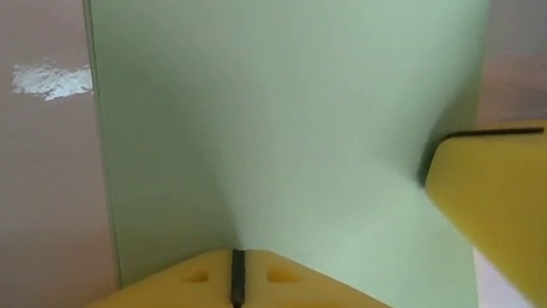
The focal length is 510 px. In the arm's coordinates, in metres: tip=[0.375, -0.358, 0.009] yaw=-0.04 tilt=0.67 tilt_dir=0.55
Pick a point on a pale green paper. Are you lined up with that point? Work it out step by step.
Pale green paper: pixel (279, 87)
Spot straight below the gripper: (231, 271)
Error right in the picture ≈ 0.011 m
Error up in the picture ≈ 0.034 m
Picture right, in the arm's axes = (cos(yaw), sin(yaw)) = (cos(-0.04), sin(-0.04)) = (0.999, -0.040)
Picture up, in the arm's axes = (-sin(yaw), cos(yaw)) = (0.040, 0.999)
Move = error right * picture right + error up * picture up = 0.011 * (0.999, -0.040) + 0.034 * (0.040, 0.999) = (0.012, 0.034) m
Target = tip + move = (0.375, -0.358) + (0.012, 0.034) = (0.387, -0.324) m
Distance to move = sqrt(0.012^2 + 0.034^2) = 0.036 m
Lined up (within 0.02 m)? 0.036 >= 0.02, so no
